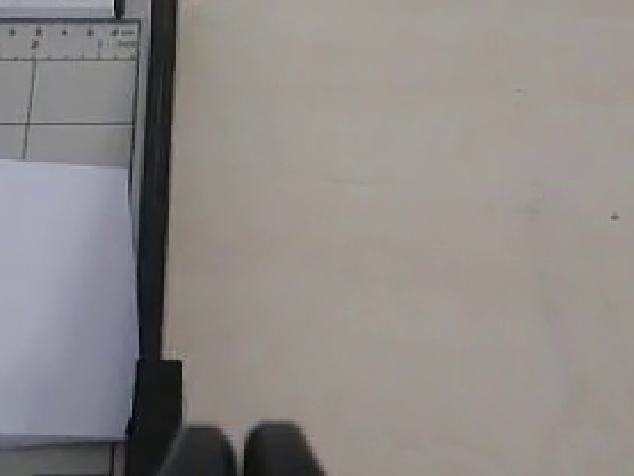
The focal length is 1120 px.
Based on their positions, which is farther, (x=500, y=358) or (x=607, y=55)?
(x=607, y=55)

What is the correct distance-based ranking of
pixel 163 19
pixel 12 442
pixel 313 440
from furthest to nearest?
pixel 163 19 > pixel 313 440 > pixel 12 442

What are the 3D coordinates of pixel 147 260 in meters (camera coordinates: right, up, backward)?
(-0.059, -0.008, -0.387)

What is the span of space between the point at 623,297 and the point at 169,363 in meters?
0.178

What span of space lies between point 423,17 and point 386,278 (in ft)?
0.432

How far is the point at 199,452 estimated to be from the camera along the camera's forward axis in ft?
0.359

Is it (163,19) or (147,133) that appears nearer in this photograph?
(147,133)

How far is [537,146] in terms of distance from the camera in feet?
1.521

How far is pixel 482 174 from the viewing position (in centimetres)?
45.6

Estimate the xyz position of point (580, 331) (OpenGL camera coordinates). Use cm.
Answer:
(9.6, -3.4, -42.4)

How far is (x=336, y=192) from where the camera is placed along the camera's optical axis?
0.449 metres

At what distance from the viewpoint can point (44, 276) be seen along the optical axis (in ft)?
1.246

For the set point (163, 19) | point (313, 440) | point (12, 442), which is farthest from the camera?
point (163, 19)

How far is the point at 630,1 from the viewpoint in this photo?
0.505 metres

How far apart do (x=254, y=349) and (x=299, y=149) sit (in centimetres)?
9.0

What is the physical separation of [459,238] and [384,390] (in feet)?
0.232

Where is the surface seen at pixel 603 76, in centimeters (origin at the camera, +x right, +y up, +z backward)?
(12.0, 6.8, -48.3)

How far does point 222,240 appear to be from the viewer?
1.429 ft

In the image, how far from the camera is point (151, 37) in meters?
0.435

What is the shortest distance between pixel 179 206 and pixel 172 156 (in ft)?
0.081

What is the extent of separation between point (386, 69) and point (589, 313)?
133 mm

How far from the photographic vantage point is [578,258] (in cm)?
43.9

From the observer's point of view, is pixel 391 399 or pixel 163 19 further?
pixel 163 19
